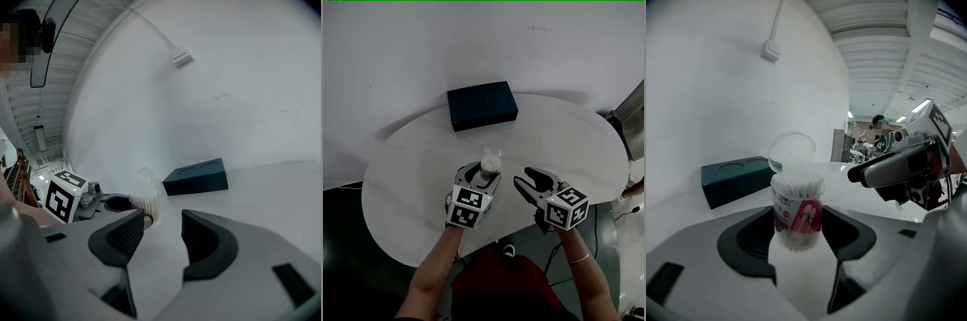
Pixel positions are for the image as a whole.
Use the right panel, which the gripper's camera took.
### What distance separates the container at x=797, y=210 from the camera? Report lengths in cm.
6.8 cm

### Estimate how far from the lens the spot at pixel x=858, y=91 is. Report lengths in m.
2.599 m

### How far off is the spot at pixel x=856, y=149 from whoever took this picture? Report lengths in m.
3.715 m

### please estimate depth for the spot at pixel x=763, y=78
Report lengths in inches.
12.2 in

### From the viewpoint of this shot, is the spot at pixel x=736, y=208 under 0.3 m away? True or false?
true

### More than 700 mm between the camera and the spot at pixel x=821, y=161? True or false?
true

